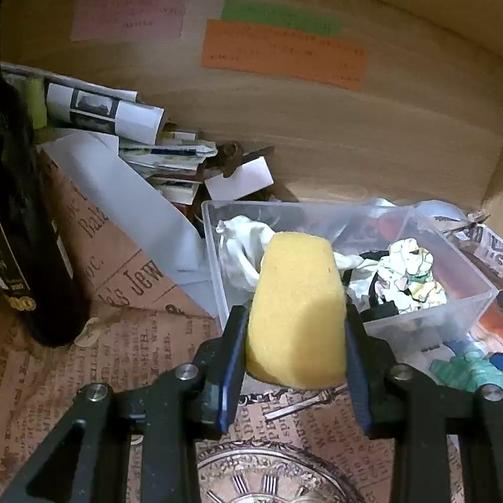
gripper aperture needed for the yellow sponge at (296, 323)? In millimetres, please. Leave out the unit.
33
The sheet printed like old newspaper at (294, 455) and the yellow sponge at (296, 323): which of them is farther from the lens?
sheet printed like old newspaper
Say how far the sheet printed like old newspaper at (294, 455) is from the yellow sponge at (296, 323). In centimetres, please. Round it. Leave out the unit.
14
